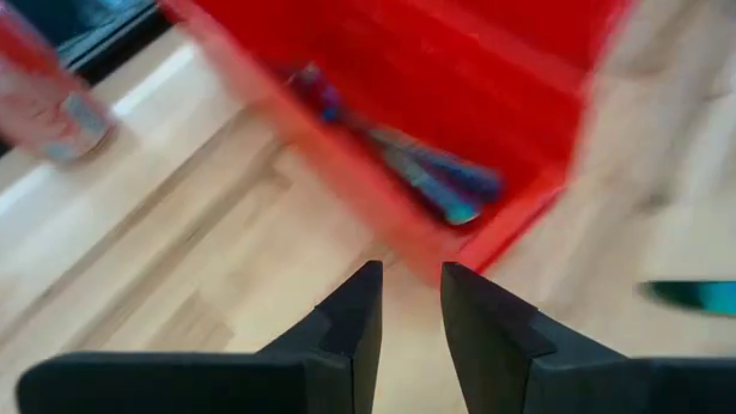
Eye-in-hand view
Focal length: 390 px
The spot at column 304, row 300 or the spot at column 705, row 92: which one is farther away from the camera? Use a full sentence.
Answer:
Of the spot at column 304, row 300 and the spot at column 705, row 92, the more distant from the viewpoint is the spot at column 705, row 92.
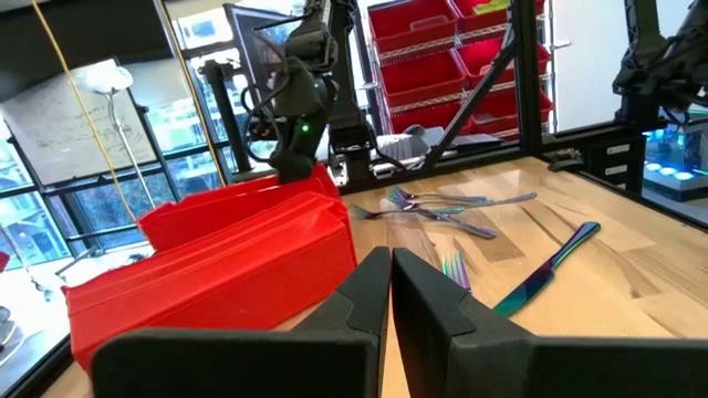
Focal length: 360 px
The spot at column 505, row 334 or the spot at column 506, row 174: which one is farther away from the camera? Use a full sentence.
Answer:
Of the spot at column 505, row 334 and the spot at column 506, row 174, the more distant from the viewpoint is the spot at column 506, row 174.
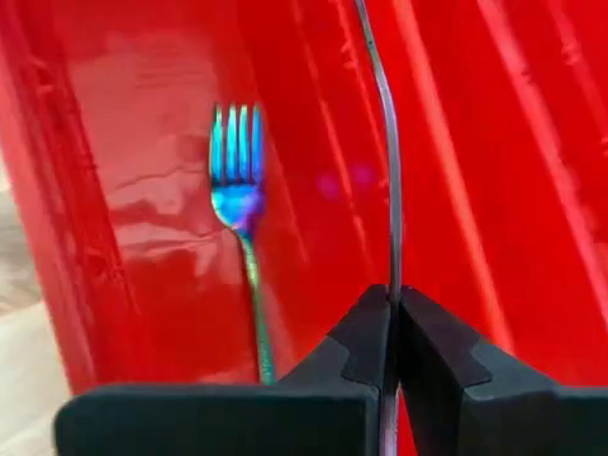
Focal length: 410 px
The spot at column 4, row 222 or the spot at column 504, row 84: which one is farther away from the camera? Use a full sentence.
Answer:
Of the spot at column 4, row 222 and the spot at column 504, row 84, the more distant from the viewpoint is the spot at column 4, row 222.
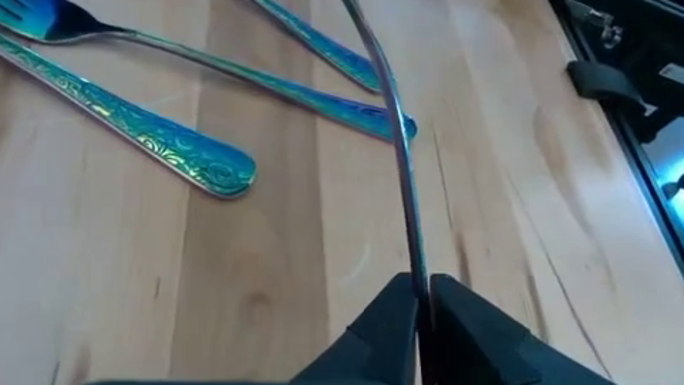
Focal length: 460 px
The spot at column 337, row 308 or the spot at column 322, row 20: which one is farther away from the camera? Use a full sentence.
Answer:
Of the spot at column 337, row 308 and the spot at column 322, row 20, the more distant from the viewpoint is the spot at column 322, row 20.
